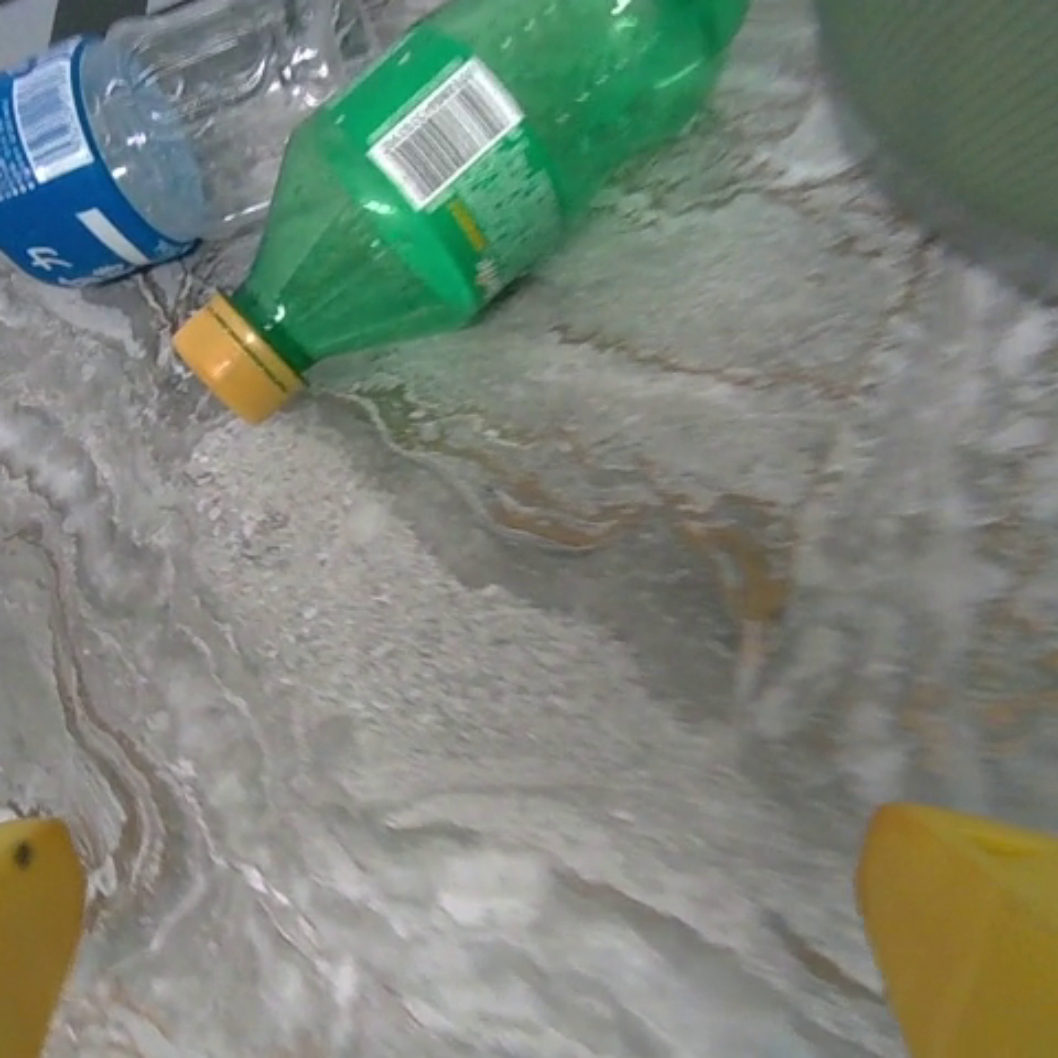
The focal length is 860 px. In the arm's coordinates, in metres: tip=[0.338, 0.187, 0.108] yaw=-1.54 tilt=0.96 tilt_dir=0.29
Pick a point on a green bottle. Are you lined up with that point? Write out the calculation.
Green bottle: at (446, 175)
Going straight down, the gripper lands at: (628, 901)
Error right in the image ≈ -0.014 m
Error up in the image ≈ 0.142 m
Image right, in the arm's axes = (cos(yaw), sin(yaw)) = (cos(-1.54), sin(-1.54)) = (0.031, -1.000)
Image up, in the arm's axes = (-sin(yaw), cos(yaw)) = (1.000, 0.031)
Move = error right * image right + error up * image up = -0.014 * (0.031, -1.000) + 0.142 * (1.000, 0.031) = (0.142, 0.018) m
Target = tip + move = (0.338, 0.187) + (0.142, 0.018) = (0.480, 0.205) m
Distance to move = sqrt(0.142^2 + 0.018^2) = 0.143 m
Lined up (within 0.02 m)? 0.143 >= 0.02, so no
